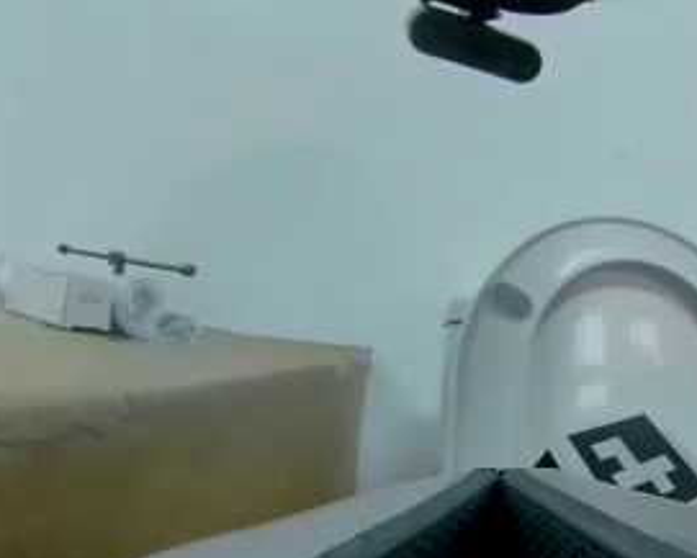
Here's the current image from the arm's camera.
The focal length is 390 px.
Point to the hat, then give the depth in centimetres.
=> I can't tell, because I don't see any hat.
Give a pixel on the upright seat, and its distance along the optical axis in centimetres.
=> <608, 356>, 30.1 cm
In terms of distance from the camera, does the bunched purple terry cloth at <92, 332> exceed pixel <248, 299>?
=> The camera can't see the bunched purple terry cloth from here.
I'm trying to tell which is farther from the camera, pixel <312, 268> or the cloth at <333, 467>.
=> I can't tell, because I don't see any cloth.
How far is pixel <428, 109> from me, looking through this camera? (in centimetres)
=> Approximately 61.1 cm.
